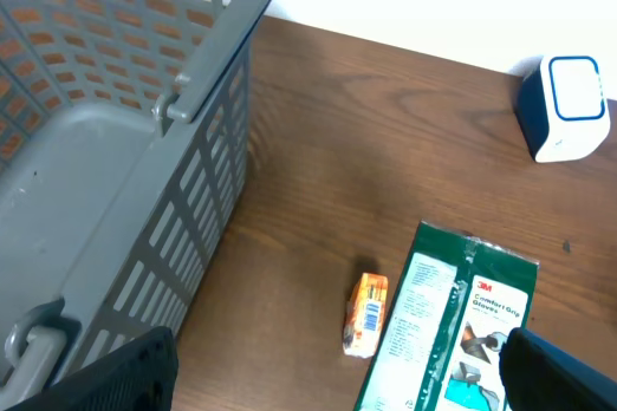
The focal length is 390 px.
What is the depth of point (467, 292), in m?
0.415
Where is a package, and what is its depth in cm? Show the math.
Pixel: (365, 308)
Edge pixels: (359, 355), (371, 274)
Span in the image = sqrt((371 - 359)^2 + (355 - 274)^2) = 82 px
True span: about 7.7 cm
Distance = focal length * true span / span in the image = 390 * 7.7 / 82 = 36.6 cm
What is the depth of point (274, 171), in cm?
47.0
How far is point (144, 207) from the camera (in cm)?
17.4
